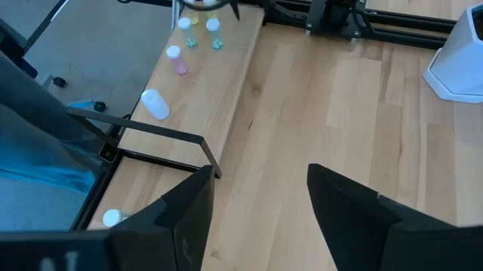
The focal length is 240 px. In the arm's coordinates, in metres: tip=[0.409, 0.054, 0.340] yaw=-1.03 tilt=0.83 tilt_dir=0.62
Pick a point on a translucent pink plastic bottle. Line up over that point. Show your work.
Translucent pink plastic bottle: pixel (173, 52)
Spot straight below the gripper: (264, 234)
Error right in the picture: about -0.159 m
Error up in the picture: about 0.312 m
Picture right, in the arm's axes = (cos(yaw), sin(yaw)) = (cos(-1.03), sin(-1.03)) = (0.515, -0.857)
Picture up, in the arm's axes = (-sin(yaw), cos(yaw)) = (0.857, 0.515)
Move = error right * picture right + error up * picture up = -0.159 * (0.515, -0.857) + 0.312 * (0.857, 0.515) = (0.185, 0.297) m
New position = tip + move = (0.409, 0.054) + (0.185, 0.297) = (0.594, 0.351) m
Length of the move = sqrt(0.185^2 + 0.297^2) = 0.350 m
Lined up before the move (within 0.02 m)? 0.350 >= 0.02, so no
